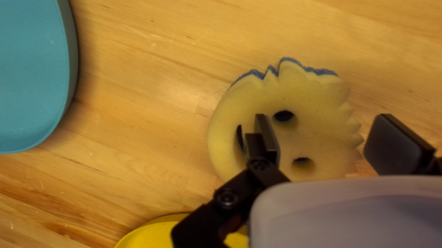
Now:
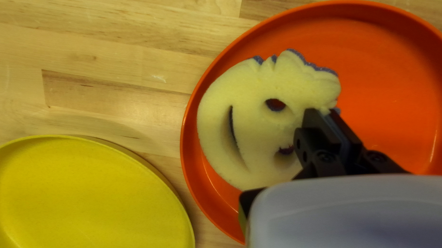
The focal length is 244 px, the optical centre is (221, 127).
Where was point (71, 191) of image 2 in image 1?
out of view
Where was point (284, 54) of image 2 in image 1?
moved
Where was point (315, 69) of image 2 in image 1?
moved
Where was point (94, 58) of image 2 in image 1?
hidden
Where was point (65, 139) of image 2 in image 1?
hidden
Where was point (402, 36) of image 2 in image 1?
out of view
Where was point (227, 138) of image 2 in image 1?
moved
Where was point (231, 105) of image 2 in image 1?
moved
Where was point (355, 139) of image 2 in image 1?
on the gripper
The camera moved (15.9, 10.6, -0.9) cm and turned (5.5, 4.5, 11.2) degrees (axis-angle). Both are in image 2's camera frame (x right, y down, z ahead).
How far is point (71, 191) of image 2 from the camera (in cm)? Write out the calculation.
Match in image 1: out of view, so can't triangulate
Depth ≈ 27.3 cm
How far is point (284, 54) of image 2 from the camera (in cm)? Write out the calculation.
Match in image 1: it moved, so can't triangulate
Depth ≈ 14.6 cm
